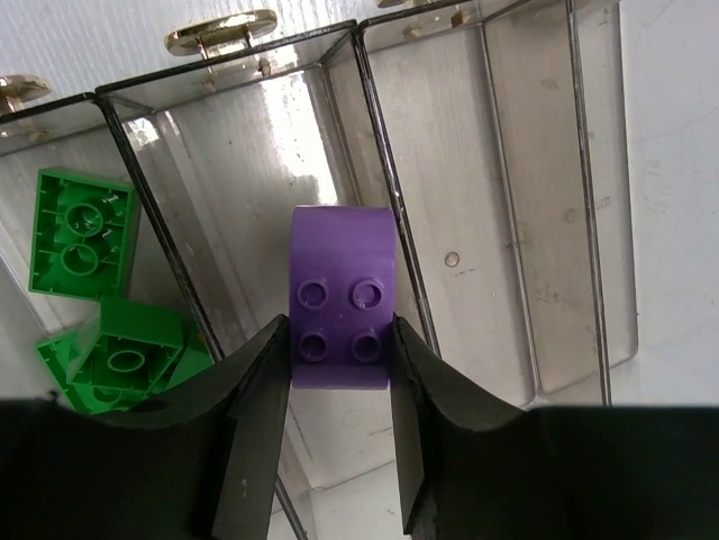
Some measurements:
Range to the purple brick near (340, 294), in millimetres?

132 mm

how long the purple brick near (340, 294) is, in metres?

0.058 m

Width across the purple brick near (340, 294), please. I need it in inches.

1.2 in

